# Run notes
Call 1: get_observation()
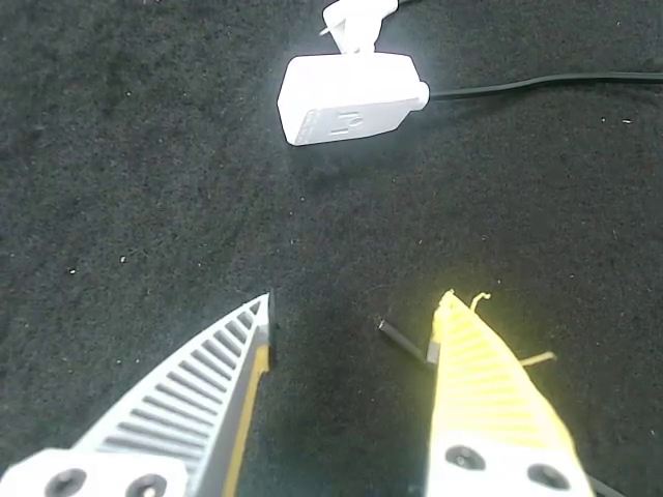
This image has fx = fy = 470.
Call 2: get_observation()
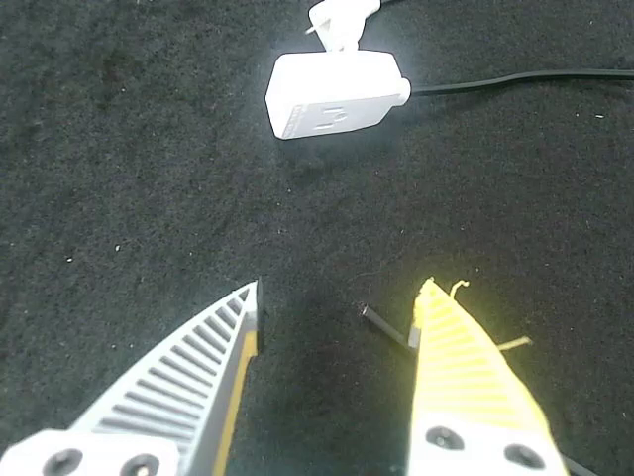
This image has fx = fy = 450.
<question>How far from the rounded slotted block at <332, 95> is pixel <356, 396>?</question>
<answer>11.3 cm</answer>
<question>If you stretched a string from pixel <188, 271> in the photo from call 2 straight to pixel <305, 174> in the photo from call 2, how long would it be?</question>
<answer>6.4 cm</answer>
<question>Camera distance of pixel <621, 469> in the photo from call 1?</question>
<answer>17.8 cm</answer>
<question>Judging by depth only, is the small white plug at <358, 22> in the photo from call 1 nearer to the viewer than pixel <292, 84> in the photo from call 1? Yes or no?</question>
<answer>no</answer>
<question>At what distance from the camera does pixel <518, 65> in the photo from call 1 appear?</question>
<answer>23.2 cm</answer>
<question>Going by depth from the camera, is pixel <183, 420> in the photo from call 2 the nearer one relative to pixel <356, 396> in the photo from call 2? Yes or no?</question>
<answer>yes</answer>
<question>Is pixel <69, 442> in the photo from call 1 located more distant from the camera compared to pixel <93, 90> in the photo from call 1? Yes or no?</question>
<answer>no</answer>
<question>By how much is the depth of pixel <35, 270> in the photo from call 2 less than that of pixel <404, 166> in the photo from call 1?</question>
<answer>3.9 cm</answer>
